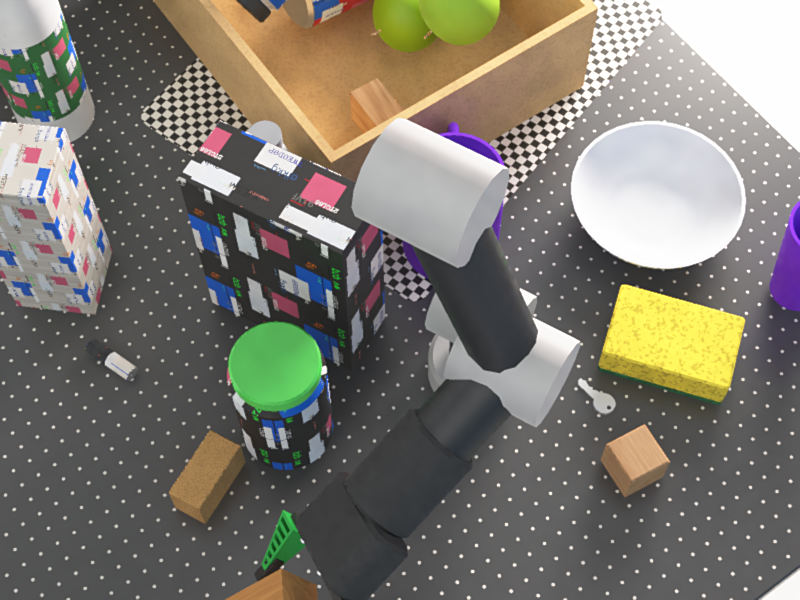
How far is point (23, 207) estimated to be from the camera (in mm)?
1065

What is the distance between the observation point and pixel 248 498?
1141 millimetres

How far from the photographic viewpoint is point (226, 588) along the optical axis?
1105mm

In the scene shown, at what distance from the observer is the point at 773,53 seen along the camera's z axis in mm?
2343

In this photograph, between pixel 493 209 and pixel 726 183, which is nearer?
pixel 493 209

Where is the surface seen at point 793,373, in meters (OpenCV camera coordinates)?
(0.354, 0.066, 1.195)

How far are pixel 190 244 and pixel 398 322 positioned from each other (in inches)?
8.44

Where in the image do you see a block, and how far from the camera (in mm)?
(634, 460), 1115 mm

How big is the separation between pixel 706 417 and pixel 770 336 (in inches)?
4.10

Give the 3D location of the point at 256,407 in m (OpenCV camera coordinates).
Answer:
(-0.113, 0.084, 1.042)

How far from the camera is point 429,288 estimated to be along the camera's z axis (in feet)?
4.06

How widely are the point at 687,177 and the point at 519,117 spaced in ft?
0.57

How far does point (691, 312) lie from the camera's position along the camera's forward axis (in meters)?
1.18

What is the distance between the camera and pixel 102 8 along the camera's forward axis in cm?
139.5

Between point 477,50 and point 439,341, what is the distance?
352 millimetres

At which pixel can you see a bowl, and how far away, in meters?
(658, 195), 1.279 meters

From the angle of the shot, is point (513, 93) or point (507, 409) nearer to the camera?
point (507, 409)

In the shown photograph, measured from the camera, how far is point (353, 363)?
1189mm

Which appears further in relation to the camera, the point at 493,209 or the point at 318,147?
the point at 318,147
